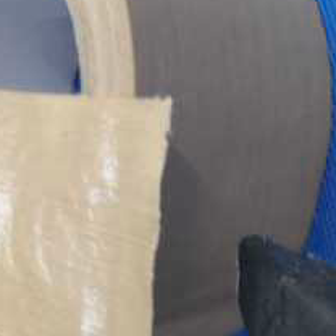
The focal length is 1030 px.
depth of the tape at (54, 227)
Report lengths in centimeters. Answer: Roughly 17.1 centimeters from the viewpoint.
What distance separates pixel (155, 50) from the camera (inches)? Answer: Maybe 6.2 inches.
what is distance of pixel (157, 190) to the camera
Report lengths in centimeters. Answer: 15.1 centimeters or so.
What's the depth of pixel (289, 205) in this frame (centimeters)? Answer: I'd say 18.8 centimeters.
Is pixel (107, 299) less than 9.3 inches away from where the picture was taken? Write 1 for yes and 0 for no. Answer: 1
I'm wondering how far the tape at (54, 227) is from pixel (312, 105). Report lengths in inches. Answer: Close to 2.1 inches.
